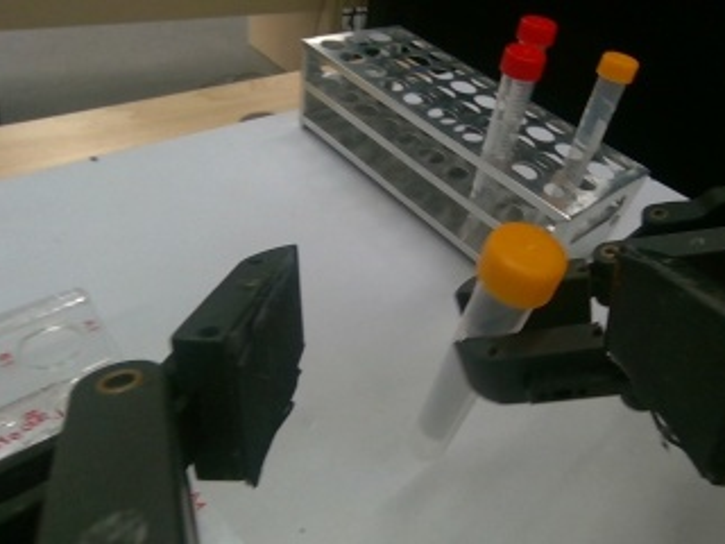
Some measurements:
What is the depth value of the metal tube rack at (379, 69)? [cm] Roughly is fine. Answer: About 35 cm
what is distance of the orange cap at (522, 264) to the camera
[cm] Roughly is fine. Answer: About 11 cm
The point at (356, 252): how much farther than the point at (7, 506)? [cm] Roughly is fine. Answer: About 25 cm
how far away is the point at (501, 313) from the metal tube rack at (379, 69)
[cm] Roughly is fine. Answer: About 27 cm
camera distance: the point at (207, 75) less than the point at (567, 80)? Return a boolean. Answer: False
Which object has the greater depth, the point at (173, 508) or the point at (662, 511)? Answer: The point at (662, 511)
Compute the depth of the point at (501, 313) in camera coordinates. [cm] Roughly is fine. Answer: About 13 cm
